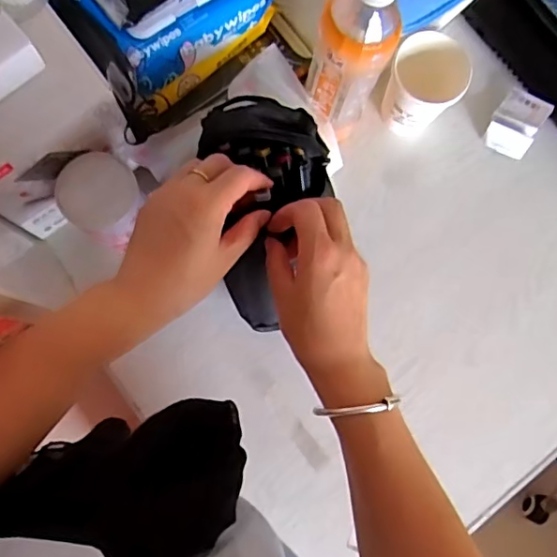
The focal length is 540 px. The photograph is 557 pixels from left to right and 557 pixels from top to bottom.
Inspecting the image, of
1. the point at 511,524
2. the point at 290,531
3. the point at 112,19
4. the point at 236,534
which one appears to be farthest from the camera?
the point at 511,524

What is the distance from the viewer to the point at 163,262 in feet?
1.143

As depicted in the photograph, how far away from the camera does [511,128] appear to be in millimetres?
570

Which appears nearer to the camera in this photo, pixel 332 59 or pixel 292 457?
pixel 332 59

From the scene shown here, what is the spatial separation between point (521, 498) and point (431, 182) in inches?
39.76

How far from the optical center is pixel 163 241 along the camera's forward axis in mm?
350

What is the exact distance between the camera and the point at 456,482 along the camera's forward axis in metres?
0.518

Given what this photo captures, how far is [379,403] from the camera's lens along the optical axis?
14.24 inches

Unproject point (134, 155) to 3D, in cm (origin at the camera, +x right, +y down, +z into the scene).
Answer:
(-12.7, -10.8, 47.7)

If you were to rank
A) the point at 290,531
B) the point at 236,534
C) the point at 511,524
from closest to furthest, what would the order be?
the point at 236,534
the point at 290,531
the point at 511,524

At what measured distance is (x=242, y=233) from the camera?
1.288ft

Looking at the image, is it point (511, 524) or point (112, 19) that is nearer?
point (112, 19)

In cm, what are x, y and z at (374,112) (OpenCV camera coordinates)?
(10.2, -17.6, 57.4)

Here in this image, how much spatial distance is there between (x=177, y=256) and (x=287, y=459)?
0.266 m

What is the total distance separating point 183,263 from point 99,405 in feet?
0.786

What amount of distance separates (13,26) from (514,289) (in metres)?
0.501

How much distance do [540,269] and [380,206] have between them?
17.8cm

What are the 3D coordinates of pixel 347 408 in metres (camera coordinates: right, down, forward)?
(0.047, 0.088, 0.368)

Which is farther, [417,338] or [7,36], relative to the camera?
[417,338]

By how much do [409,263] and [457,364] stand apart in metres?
0.113

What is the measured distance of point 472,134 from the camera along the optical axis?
1.901 ft

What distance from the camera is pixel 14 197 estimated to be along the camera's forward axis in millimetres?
439

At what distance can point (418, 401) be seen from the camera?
20.88 inches
